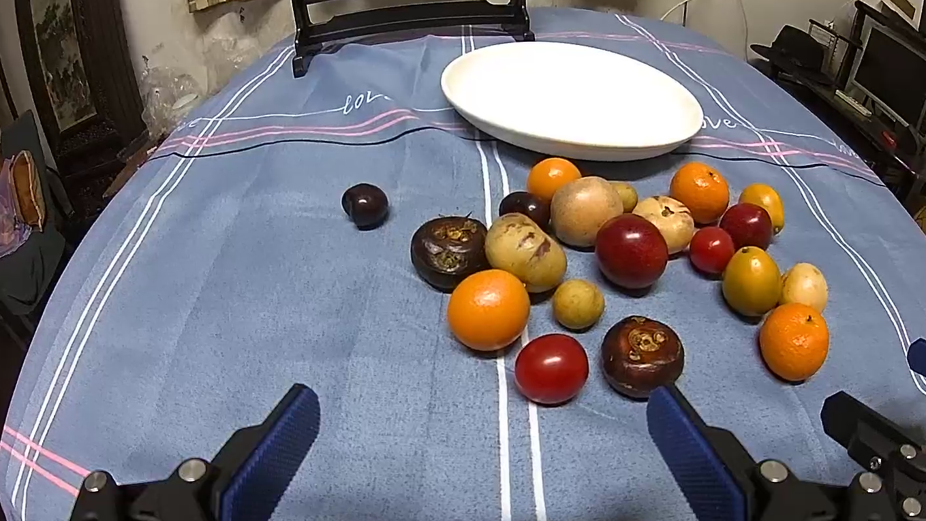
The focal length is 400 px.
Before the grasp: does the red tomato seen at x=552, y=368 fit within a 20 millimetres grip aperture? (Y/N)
N
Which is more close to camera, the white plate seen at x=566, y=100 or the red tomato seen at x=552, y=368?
red tomato
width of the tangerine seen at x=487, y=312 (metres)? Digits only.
0.04
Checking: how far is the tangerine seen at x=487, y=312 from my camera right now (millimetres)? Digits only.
175
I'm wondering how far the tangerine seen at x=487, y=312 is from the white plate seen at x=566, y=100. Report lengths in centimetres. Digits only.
29
